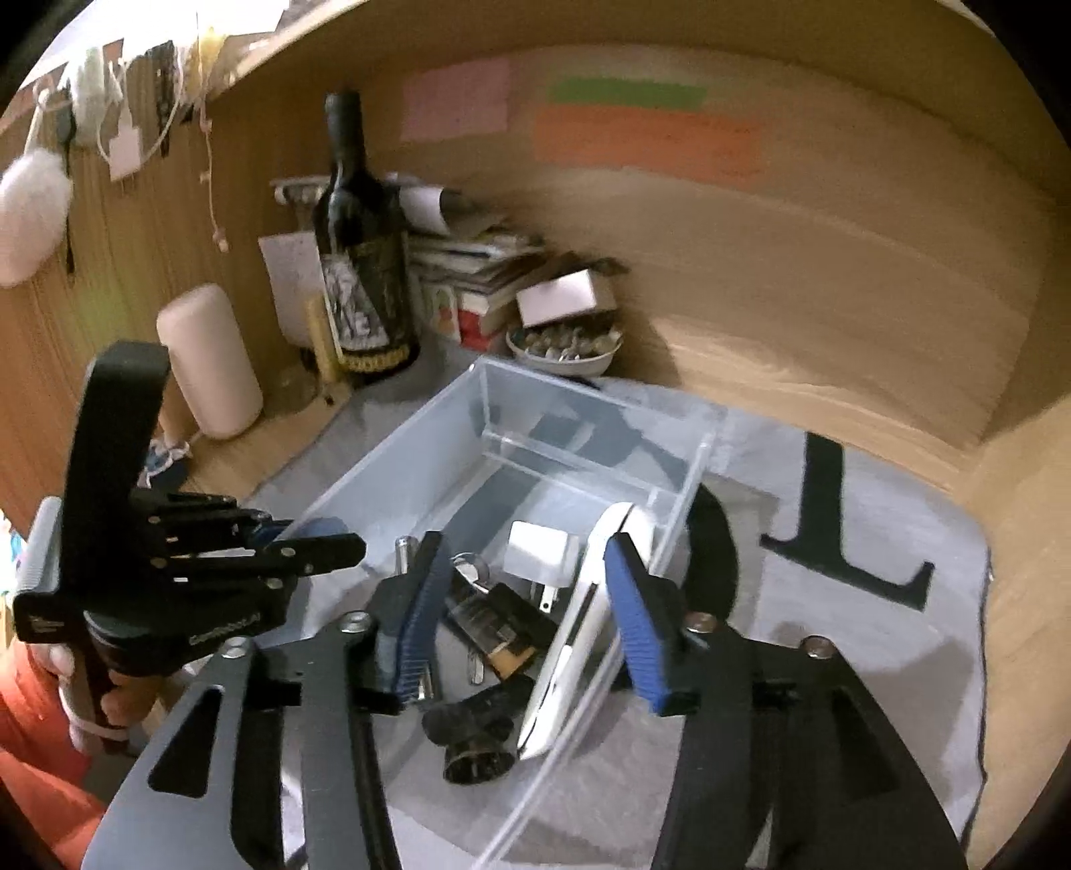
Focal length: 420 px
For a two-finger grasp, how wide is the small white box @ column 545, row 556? 3.8 centimeters
